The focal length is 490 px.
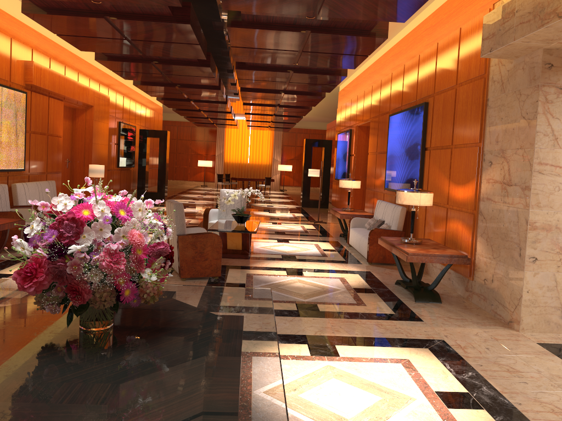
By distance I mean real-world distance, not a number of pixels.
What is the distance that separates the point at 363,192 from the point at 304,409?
10.2 metres

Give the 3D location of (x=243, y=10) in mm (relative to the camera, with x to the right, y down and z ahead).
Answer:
(-432, -2113, 5674)

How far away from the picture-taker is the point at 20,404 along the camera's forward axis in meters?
1.45

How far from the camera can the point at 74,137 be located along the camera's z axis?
40.6 ft

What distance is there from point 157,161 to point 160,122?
5.94 ft

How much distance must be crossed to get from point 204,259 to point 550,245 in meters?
3.83

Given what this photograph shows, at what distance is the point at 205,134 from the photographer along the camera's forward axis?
2879cm

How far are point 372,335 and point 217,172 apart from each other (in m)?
25.0

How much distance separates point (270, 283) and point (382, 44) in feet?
21.1

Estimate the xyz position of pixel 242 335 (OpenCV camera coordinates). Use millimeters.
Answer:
(-168, 634, 2136)

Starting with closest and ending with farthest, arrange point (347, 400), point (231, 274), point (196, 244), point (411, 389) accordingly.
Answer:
point (347, 400)
point (411, 389)
point (196, 244)
point (231, 274)

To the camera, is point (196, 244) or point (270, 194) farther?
point (270, 194)

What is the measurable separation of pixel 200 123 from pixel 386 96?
1503 cm

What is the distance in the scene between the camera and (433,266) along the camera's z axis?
23.0 ft

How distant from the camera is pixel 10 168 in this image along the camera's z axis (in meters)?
8.49

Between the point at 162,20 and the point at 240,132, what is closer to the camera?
the point at 162,20

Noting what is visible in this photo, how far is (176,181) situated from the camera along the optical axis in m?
28.9

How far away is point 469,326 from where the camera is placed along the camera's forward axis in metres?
4.82

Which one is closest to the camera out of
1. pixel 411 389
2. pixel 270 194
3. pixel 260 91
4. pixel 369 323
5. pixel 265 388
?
pixel 265 388

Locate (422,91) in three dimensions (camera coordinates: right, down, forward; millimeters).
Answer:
(2254, -1594, 7757)

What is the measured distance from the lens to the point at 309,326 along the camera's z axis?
15.0 ft

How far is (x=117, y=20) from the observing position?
21.0ft

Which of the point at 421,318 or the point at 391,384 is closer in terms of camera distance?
the point at 391,384
